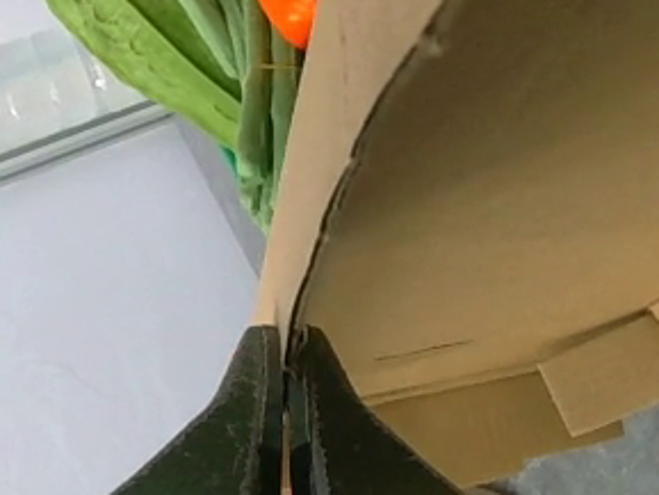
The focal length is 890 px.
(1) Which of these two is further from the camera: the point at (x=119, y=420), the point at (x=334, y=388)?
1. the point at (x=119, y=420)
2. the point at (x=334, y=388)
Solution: 1. the point at (x=119, y=420)
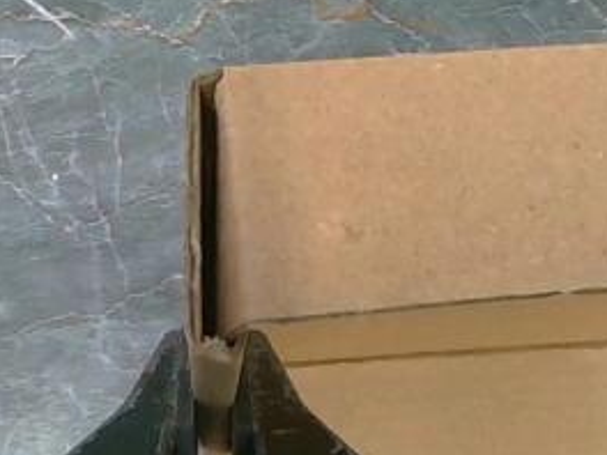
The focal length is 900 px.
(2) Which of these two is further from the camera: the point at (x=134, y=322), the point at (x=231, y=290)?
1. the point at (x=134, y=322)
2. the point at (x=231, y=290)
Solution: 1. the point at (x=134, y=322)
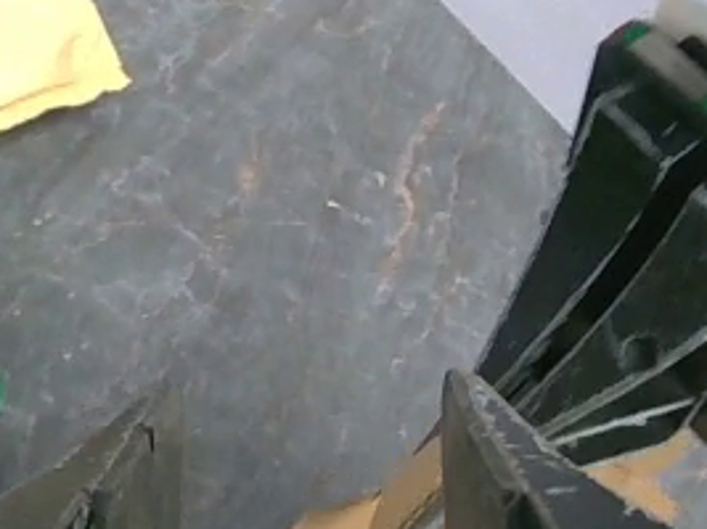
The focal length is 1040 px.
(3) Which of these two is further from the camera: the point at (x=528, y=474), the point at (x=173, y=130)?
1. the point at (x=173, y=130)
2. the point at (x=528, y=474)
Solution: 1. the point at (x=173, y=130)
